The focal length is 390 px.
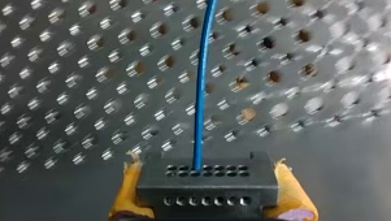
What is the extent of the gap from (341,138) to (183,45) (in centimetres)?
10.6

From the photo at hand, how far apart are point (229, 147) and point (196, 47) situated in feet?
0.21

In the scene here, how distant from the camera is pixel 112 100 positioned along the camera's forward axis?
24.5cm

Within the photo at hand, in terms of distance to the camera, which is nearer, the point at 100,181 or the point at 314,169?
the point at 314,169

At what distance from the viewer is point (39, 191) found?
0.26 meters

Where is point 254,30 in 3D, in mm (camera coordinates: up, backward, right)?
(46, -225, 33)

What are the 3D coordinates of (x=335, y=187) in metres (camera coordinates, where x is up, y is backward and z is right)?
(-0.045, -0.228, 0.082)

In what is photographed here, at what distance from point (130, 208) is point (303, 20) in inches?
6.14

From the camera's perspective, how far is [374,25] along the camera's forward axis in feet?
0.70

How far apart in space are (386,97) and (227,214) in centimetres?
15.0

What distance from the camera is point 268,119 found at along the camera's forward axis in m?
0.23

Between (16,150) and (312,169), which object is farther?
(16,150)

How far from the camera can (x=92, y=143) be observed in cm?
25.1

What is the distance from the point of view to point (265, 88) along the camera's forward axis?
22.8 centimetres

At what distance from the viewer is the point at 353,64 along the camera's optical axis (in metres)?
0.22

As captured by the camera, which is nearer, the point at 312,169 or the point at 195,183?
the point at 195,183

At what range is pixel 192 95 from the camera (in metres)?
0.23
